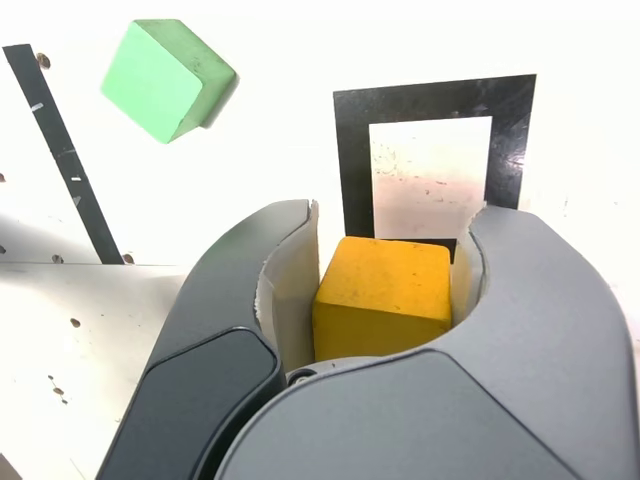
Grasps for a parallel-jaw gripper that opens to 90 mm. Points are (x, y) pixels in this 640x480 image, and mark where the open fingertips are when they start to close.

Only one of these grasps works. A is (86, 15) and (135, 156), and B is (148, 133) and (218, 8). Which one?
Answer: B

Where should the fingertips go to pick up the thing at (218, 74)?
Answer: [[170, 4], [190, 140]]

